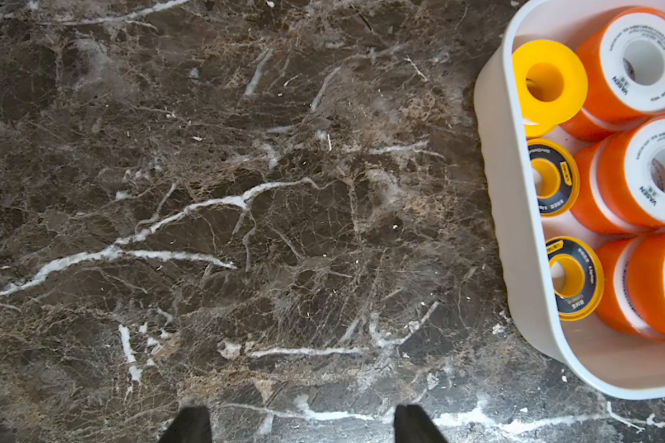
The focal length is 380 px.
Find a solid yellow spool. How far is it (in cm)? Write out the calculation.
Pixel: (547, 67)
Endpoints: (540, 39), (561, 122)
Apparent size = √((561 − 540)² + (122 − 39)²) = 86 px
True size ≈ 5.7 cm
Distance from the camera = focal length × true size ÷ apparent size = 380 × 5.7 ÷ 86 = 25.2 cm
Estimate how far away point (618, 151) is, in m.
0.256
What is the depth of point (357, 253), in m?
0.288
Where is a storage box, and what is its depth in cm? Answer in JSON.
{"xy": [633, 368], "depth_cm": 24.7}
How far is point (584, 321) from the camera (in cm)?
28.7
